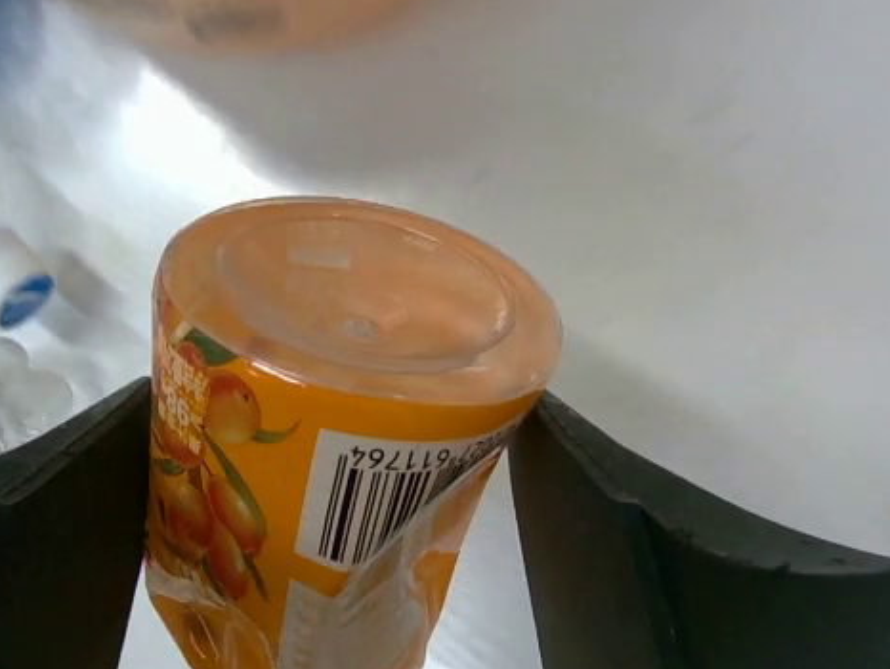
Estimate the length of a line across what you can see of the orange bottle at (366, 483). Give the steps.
Real span ~ 5.5 cm
Endpoints: (150, 478), (484, 487)
Span in pixels = sqrt((484 - 150)**2 + (487 - 478)**2) = 334 px
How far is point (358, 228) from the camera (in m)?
0.145
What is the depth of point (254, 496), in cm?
10.7
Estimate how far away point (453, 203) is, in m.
0.269
